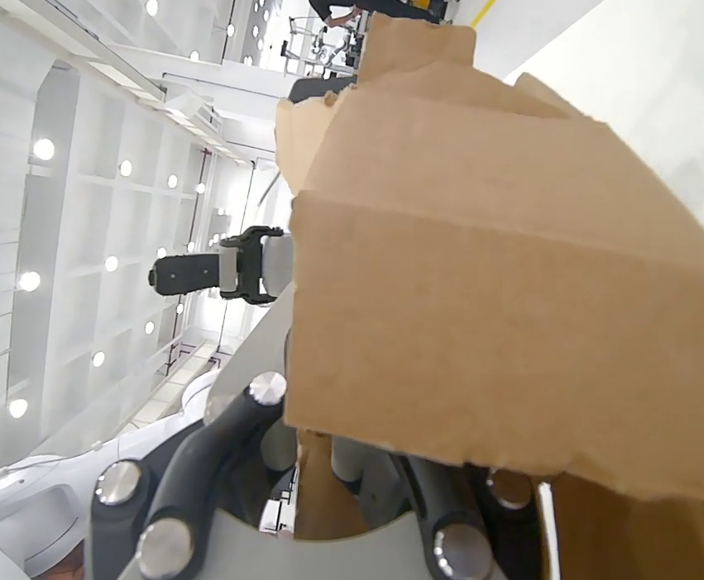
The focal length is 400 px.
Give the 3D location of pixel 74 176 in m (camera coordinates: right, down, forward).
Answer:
(-2.977, -1.221, 3.959)

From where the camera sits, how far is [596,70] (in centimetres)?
32.5

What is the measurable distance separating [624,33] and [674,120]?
4.28 inches

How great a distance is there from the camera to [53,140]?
3776 millimetres

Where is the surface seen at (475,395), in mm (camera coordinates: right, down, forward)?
(18, 16, 59)

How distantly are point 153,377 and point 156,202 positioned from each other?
273.0cm

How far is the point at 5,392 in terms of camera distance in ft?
12.196

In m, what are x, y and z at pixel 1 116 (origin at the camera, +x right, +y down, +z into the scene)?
(-3.181, -1.567, 3.196)

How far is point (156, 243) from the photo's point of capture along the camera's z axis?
5615 mm

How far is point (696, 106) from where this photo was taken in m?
0.227

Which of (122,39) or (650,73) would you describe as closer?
(650,73)

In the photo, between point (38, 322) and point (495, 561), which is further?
point (38, 322)

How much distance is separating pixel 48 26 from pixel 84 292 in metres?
2.781

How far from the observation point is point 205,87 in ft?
13.603

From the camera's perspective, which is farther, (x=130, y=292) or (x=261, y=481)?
(x=130, y=292)

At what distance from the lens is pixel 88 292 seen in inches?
177.82

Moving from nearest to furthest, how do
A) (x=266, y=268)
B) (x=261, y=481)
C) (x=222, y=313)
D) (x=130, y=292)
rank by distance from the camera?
(x=261, y=481)
(x=266, y=268)
(x=130, y=292)
(x=222, y=313)

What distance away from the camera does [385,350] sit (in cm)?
6.1

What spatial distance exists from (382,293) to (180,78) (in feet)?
16.512

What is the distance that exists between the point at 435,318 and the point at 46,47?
4786mm

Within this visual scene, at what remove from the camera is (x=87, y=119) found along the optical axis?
3932 millimetres

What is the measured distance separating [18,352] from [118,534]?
5176 mm

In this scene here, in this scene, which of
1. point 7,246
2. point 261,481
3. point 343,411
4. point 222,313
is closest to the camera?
point 343,411
